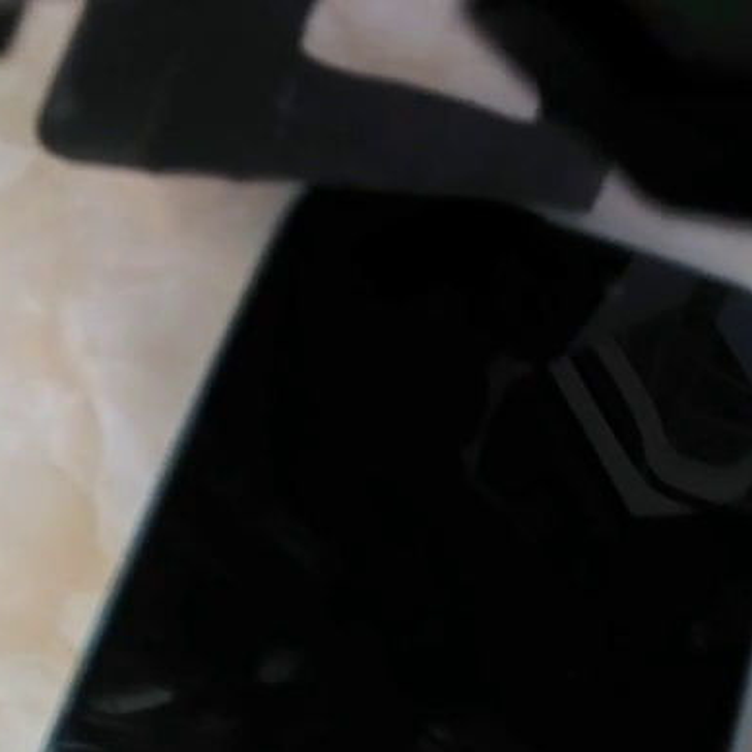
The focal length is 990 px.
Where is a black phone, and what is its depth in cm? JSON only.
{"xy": [411, 673], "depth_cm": 10.7}
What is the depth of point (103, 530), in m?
0.115
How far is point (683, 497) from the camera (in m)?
0.115
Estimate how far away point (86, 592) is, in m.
0.112
